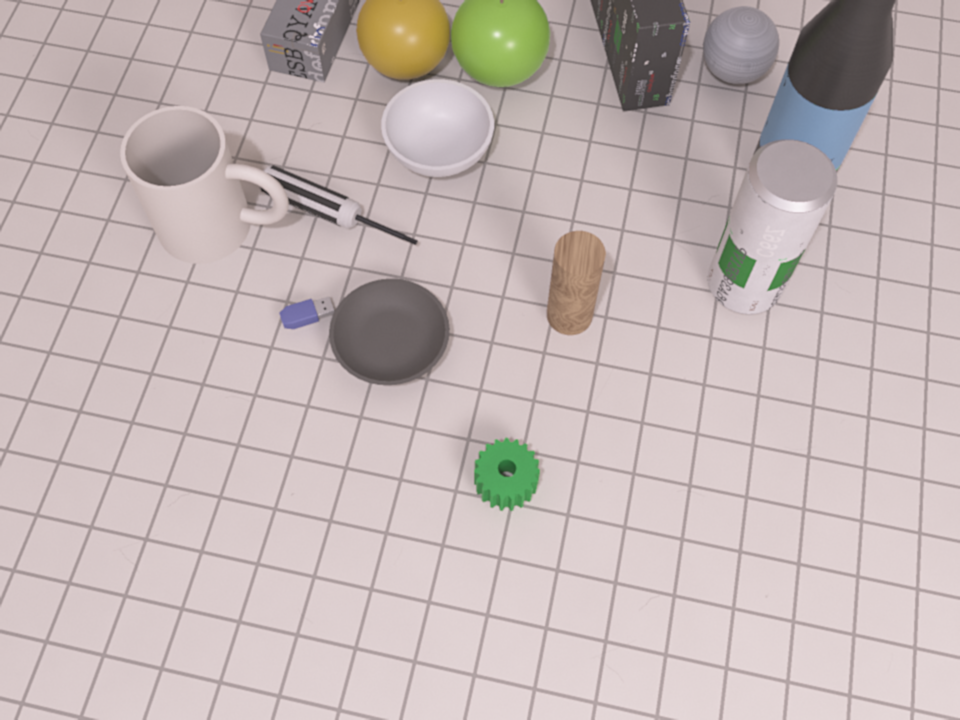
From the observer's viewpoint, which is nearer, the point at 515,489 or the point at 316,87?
the point at 515,489

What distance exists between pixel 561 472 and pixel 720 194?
25.0cm

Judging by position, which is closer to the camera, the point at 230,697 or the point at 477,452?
the point at 230,697

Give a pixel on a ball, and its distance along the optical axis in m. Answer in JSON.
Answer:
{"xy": [741, 44], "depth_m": 0.793}

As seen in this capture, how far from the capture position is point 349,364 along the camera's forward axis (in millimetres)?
718

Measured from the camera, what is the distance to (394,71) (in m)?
0.808

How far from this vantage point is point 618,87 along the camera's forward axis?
828mm

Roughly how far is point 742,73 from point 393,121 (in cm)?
26.4

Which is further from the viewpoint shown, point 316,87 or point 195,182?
point 316,87

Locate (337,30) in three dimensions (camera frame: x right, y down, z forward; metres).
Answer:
(-0.111, -0.256, 0.837)

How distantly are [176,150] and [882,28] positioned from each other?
466 millimetres

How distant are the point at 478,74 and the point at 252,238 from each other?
208 mm

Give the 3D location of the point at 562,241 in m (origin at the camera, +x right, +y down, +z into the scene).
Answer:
(0.052, -0.075, 0.679)

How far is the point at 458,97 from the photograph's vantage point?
808mm

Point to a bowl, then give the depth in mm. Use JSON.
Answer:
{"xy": [437, 127], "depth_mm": 815}

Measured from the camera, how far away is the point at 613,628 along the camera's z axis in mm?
655

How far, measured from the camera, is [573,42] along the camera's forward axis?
858 millimetres

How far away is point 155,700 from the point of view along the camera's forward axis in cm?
63.5

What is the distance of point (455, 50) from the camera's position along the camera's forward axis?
807 mm
